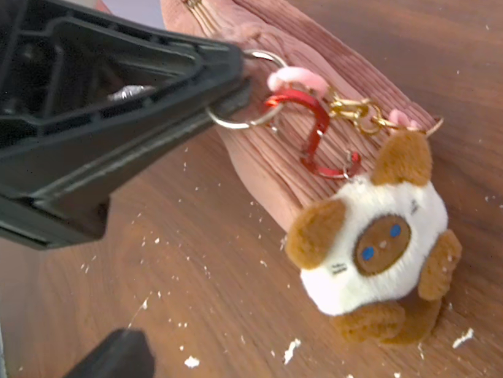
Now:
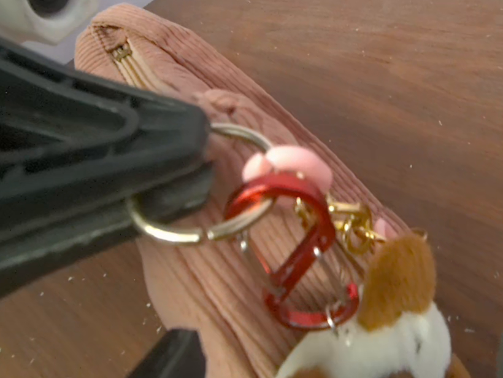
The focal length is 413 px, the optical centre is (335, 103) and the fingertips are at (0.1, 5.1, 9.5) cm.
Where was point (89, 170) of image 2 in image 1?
[183, 95]
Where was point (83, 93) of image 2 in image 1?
[165, 45]
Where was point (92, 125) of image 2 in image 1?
[177, 64]
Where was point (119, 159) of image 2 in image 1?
[196, 87]
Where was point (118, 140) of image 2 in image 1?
[193, 75]
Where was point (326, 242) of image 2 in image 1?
[324, 127]
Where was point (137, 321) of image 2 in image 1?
[245, 215]
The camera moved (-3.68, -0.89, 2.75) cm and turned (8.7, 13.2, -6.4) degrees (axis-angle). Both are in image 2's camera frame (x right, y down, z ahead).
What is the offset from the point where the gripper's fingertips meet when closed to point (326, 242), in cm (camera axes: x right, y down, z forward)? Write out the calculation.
Match in image 1: (324, 127)
Lens distortion: small
With the camera's turn undone = (324, 127) rotated by (-8.7, -13.2, 6.4) degrees = (219, 186)
Shift in x = 219 - 326 = -107 px
Pixels from centre = 219 - 335 = -116 px
Depth = (focal length * move right - pixels from centre * move ahead) / shift = (413 * (-3.68) - (-116) * 2.75) / (-107) = (-1519.84 - (-319)) / (-107) = -1200.84 / (-107) = 11.2 cm
Right of the camera: about -0.3 cm
Down from the camera: about 3.5 cm
From the fingertips = (right, down, depth) - fingertips = (-0.3, 3.5, 11.2) - (0.1, 5.1, 9.5) = (-0.4, -1.6, 1.7) cm
Would the fingertips close on that exact spot? no
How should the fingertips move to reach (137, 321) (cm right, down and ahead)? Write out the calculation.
Match in image 1: (245, 215)
Lens distortion: small, but non-square pixels can throw off triangulation
Depth: about 27.9 cm
Right of the camera: about -13.5 cm
Down from the camera: about 13.8 cm
From the fingertips = (right, down, depth) - fingertips = (-13.5, 13.8, 27.9) - (0.1, 5.1, 9.5) = (-13.6, 8.7, 18.4) cm
Would the fingertips close on that exact spot? no
